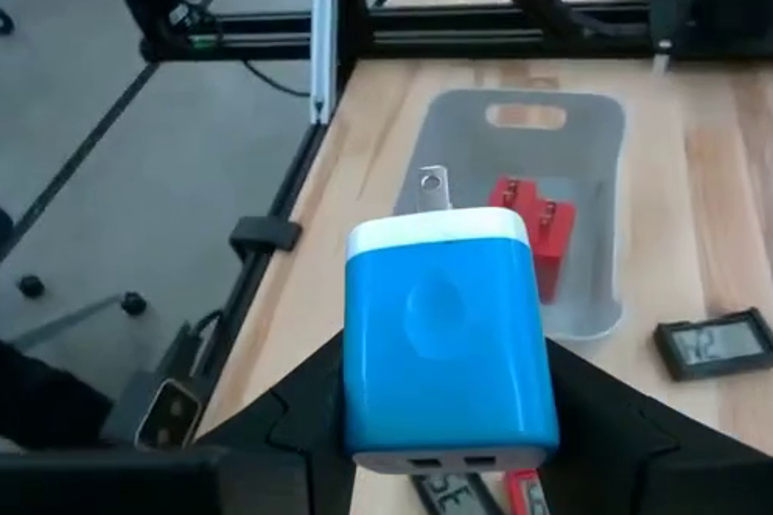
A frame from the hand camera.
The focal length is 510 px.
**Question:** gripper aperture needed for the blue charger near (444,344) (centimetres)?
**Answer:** around 3.2 cm

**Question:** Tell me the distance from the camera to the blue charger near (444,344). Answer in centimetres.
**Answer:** around 7.8 cm

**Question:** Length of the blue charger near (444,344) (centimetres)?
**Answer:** around 4.5 cm

